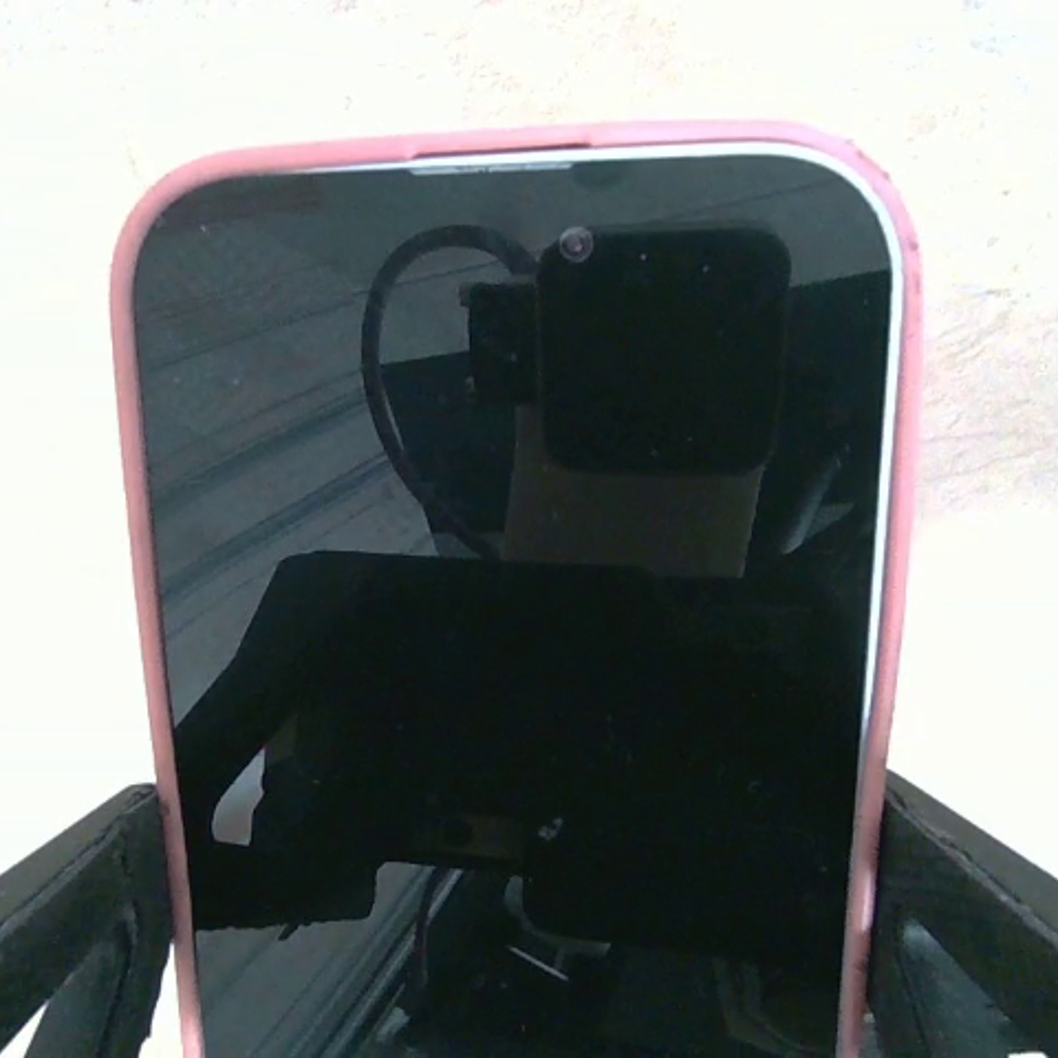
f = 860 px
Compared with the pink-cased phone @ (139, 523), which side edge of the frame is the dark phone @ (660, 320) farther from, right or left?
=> left
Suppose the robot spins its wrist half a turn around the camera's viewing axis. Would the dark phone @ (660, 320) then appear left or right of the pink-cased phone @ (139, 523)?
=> left
